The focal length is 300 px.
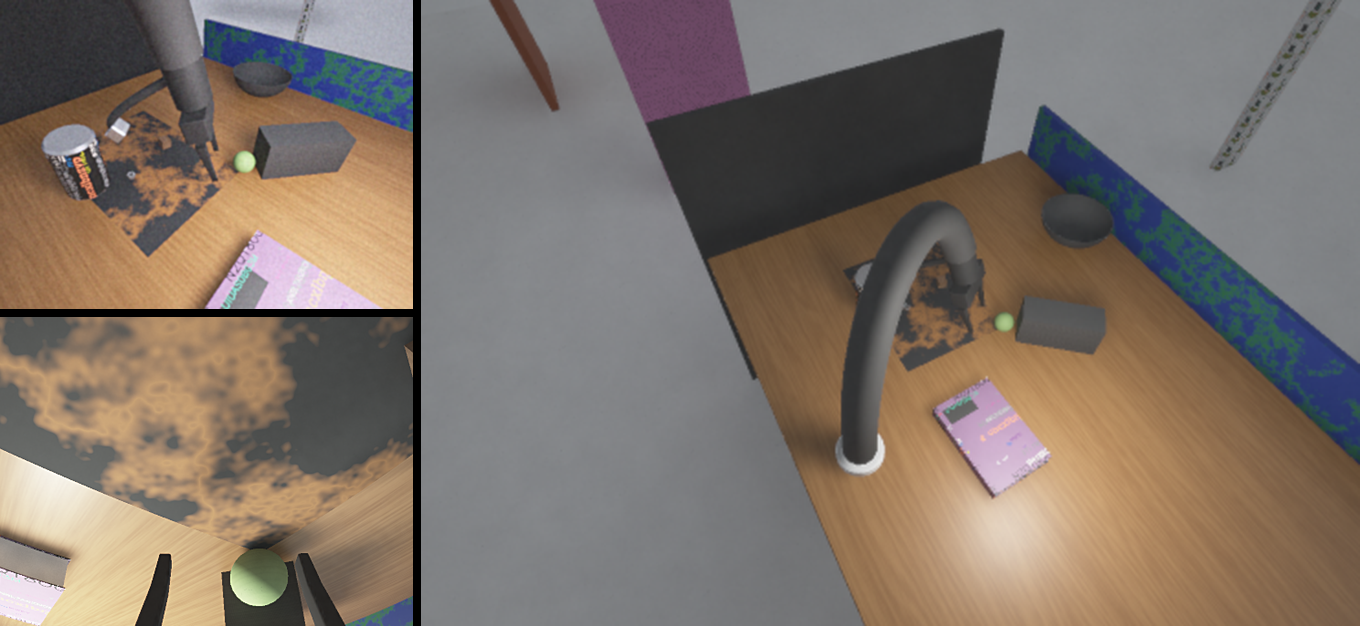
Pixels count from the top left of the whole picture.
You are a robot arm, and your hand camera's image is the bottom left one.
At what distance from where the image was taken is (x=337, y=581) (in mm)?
292

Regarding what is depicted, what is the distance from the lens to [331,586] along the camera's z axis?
301mm

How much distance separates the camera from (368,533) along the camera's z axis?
0.709ft

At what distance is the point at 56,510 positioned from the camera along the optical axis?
17.3cm

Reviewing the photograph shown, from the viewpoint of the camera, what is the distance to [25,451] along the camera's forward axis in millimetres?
135

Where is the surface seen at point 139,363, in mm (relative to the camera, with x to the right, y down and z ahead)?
(-25, -42, 107)

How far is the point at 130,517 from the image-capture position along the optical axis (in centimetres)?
18.1

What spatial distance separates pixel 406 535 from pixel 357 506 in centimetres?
9.7

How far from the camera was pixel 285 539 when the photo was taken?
0.694 ft

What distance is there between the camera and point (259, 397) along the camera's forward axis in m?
0.12

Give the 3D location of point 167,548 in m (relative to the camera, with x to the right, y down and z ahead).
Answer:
(-0.028, 0.056, 0.211)

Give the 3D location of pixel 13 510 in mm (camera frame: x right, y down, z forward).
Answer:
(-131, 26, 171)

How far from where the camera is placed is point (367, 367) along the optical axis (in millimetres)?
110
